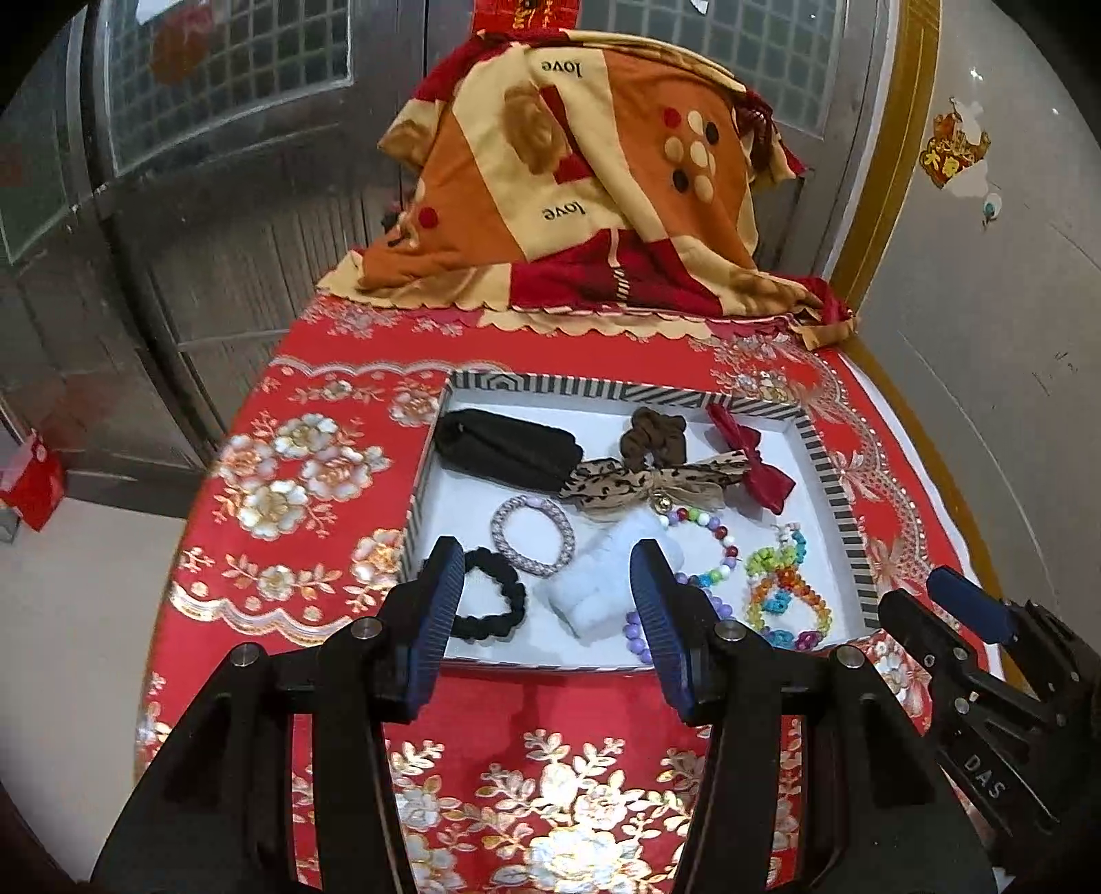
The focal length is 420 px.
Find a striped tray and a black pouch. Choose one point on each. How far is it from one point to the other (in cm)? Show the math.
Striped tray: at (456, 504), depth ≈ 30.3 cm
Black pouch: at (521, 454), depth ≈ 30.2 cm
Difference in the image plane ≈ 6.0 cm
Depth difference = 30.3 - 30.2 = 0.1 cm
Straight-line distance = √(difference in the image plane² + depth difference²) = √(6.0² + 0.1²) = 6.0 cm
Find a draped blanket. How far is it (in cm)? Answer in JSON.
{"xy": [586, 169], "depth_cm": 48.3}
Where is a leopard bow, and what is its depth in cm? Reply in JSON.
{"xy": [602, 488], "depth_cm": 29.4}
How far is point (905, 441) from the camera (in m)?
0.391
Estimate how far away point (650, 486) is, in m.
0.308
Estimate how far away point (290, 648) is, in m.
0.219
